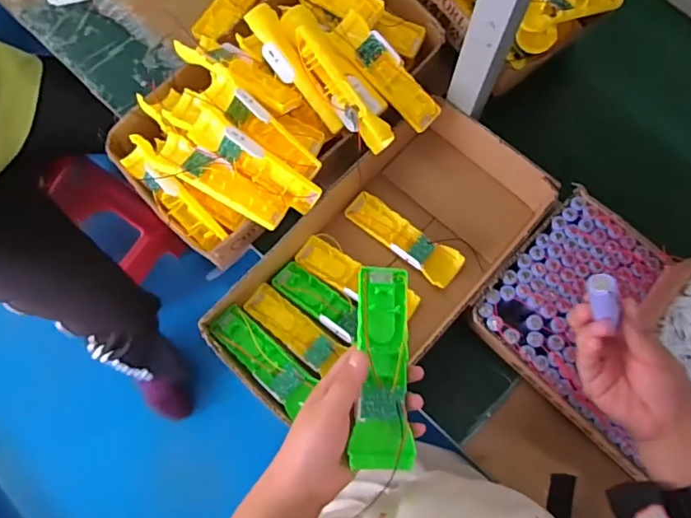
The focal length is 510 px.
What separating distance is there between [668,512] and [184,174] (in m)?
0.551

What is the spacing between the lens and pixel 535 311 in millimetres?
577

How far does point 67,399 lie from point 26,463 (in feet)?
0.588

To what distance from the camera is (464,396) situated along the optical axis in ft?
2.046

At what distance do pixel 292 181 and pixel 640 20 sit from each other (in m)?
0.672

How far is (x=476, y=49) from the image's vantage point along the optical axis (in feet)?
1.835

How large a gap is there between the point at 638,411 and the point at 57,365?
1507 millimetres

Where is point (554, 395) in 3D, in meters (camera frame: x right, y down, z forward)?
(0.233, 0.152, 0.552)

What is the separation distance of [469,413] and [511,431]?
0.172 feet

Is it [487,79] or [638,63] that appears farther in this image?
[638,63]

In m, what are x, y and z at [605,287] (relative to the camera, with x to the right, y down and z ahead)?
(0.180, 0.020, 0.346)

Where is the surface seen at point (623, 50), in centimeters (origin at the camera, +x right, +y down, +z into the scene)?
(48.0, -35.9, 88.1)

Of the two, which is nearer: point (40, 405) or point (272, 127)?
point (272, 127)

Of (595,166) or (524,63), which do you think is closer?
(524,63)

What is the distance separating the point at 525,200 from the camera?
67.6 centimetres

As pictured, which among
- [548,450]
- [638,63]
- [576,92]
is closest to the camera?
[548,450]

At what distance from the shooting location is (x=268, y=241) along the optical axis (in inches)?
26.33

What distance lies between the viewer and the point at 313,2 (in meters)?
0.672

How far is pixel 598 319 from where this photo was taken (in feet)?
1.211

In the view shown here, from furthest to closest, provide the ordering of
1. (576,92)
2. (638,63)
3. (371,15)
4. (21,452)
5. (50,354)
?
1. (50,354)
2. (21,452)
3. (576,92)
4. (638,63)
5. (371,15)

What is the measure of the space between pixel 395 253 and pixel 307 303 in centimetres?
12.8

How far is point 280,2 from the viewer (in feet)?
2.345

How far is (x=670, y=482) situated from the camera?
0.372 m
